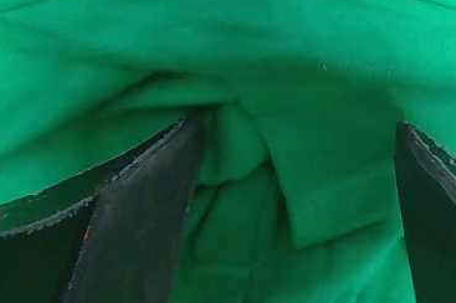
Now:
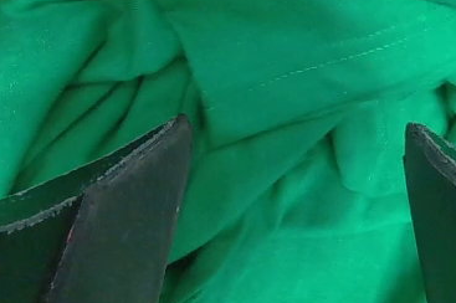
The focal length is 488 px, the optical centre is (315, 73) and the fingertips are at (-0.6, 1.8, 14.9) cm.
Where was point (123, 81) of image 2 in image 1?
[208, 184]
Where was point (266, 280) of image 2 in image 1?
out of view
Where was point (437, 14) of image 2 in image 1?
out of view
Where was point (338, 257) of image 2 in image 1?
out of view
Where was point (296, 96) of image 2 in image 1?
[380, 198]
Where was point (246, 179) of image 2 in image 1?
[326, 279]
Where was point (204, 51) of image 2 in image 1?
[290, 157]
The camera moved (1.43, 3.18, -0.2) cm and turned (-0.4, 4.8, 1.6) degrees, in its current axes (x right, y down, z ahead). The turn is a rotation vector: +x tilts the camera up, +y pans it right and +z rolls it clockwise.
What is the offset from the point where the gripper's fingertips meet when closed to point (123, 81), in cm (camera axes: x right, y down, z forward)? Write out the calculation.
Match in image 1: (208, 184)
Lens distortion: small
Corrected for the turn = (208, 184) rotated by (0.4, -4.8, -1.6) degrees = (168, 186)
Parallax in y = 186 - 81 = 105 px
Pixels from centre = 186 - 73 = 113 px
Depth = (focal length * move down - pixels from centre * move ahead) / parallax = (488 * 3.18 - 113 * (-0.2)) / 105 = (1551.84 - (-22.6)) / 105 = 1574.44 / 105 = 15.0 cm
Right of the camera = (x - centre x) * depth / focal length = (123 - 315) * 15.0 / 488 = -5.9 cm
Down from the camera = (y - centre y) * depth / focal length = (81 - 73) * 15.0 / 488 = 0.2 cm
From the fingertips = (right, down, depth) - fingertips = (-5.9, 0.2, 15.0) - (-0.6, 1.8, 14.9) = (-5.3, -1.6, 0.1) cm
Between the fingers? no
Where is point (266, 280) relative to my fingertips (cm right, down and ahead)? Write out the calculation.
Match in image 1: out of view, so can't triangulate
Depth by eye: about 19.6 cm
Right of the camera = (x - centre x) * depth / focal length = (266 - 315) * 19.6 / 488 = -2.0 cm
Down from the camera = (y - centre y) * depth / focal length = (280 - 73) * 19.6 / 488 = 8.3 cm
From the fingertips = (right, down, depth) - fingertips = (-2.0, 8.3, 19.6) - (-0.6, 1.8, 14.9) = (-1.4, 6.5, 4.7) cm
Between the fingers? no
